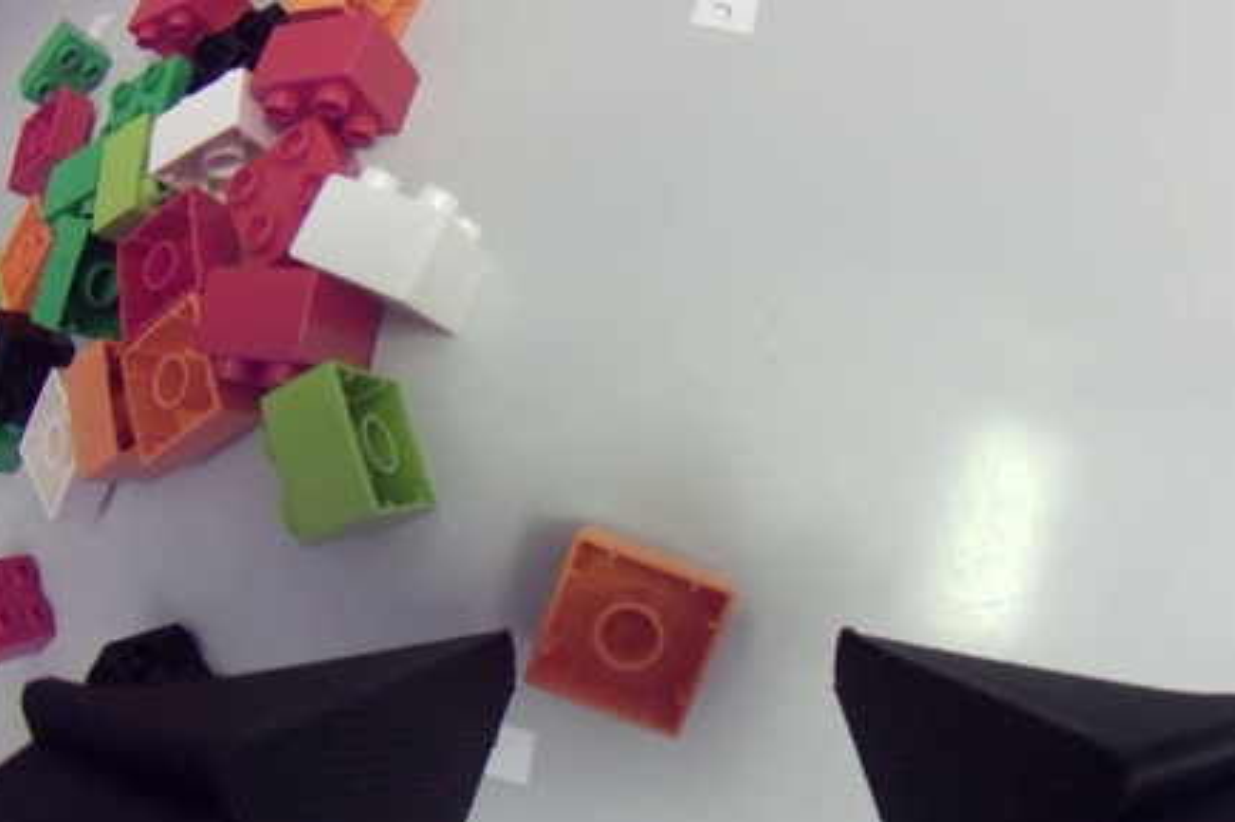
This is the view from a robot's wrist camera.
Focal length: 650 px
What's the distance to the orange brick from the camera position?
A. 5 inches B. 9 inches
A. 5 inches

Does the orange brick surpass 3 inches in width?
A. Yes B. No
B. No

